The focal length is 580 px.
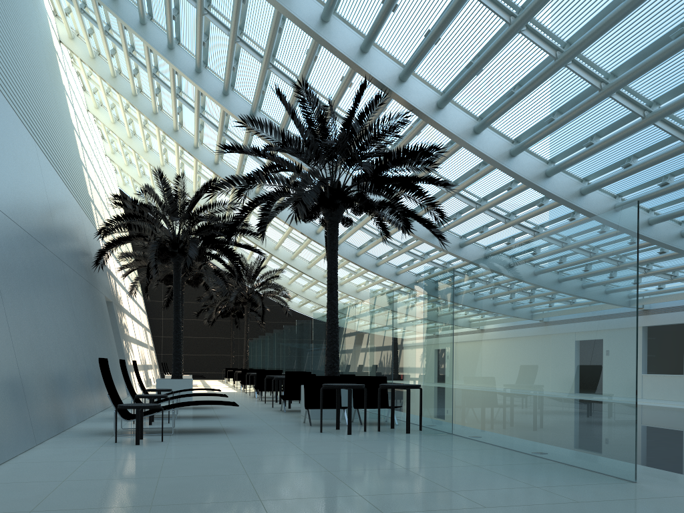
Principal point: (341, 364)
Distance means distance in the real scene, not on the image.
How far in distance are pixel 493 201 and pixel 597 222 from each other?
377 inches

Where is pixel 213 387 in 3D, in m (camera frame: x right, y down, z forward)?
(-6.15, 1.06, 27.86)

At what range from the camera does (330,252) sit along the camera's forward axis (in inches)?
481

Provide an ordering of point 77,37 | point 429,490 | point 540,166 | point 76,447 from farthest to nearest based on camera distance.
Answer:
1. point 77,37
2. point 540,166
3. point 76,447
4. point 429,490

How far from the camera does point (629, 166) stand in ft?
38.3

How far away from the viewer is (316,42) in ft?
40.6

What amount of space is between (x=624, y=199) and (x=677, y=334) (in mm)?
12470

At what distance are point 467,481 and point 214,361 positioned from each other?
3734 centimetres

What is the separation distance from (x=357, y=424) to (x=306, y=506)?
6.28 metres

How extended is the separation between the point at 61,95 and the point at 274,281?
18.2 metres

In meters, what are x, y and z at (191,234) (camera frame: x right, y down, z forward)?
(-4.61, -4.00, 17.81)

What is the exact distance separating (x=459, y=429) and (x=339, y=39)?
822 cm

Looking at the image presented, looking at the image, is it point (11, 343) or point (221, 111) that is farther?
point (221, 111)

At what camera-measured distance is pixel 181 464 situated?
6201 millimetres

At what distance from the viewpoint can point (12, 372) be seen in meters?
7.13

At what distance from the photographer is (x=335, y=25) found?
1168 centimetres

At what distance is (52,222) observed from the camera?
1202cm

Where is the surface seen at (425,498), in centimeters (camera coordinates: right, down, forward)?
(68, 108, 471)

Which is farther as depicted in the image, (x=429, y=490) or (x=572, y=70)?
(x=572, y=70)

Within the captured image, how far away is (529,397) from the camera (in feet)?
23.5

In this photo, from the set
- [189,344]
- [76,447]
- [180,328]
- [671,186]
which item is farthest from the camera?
[189,344]

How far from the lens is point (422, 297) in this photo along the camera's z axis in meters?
10.5

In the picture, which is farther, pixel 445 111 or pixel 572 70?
pixel 445 111
